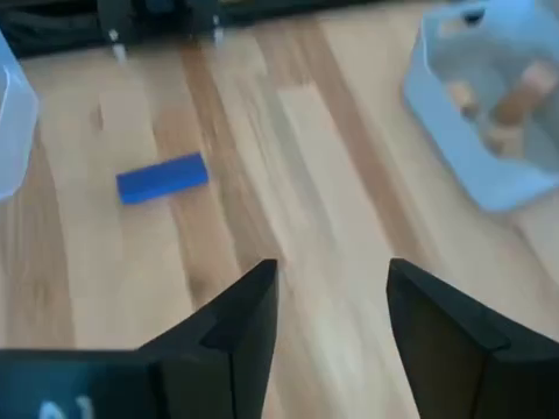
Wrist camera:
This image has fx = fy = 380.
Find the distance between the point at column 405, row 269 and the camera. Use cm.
about 9.7 centimetres
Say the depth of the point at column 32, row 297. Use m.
about 0.299 metres
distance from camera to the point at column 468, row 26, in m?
about 0.400 metres
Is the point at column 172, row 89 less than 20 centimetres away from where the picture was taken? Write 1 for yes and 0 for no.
0
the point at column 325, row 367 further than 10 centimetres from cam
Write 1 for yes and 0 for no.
1
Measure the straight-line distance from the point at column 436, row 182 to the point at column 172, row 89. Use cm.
about 28.4 centimetres
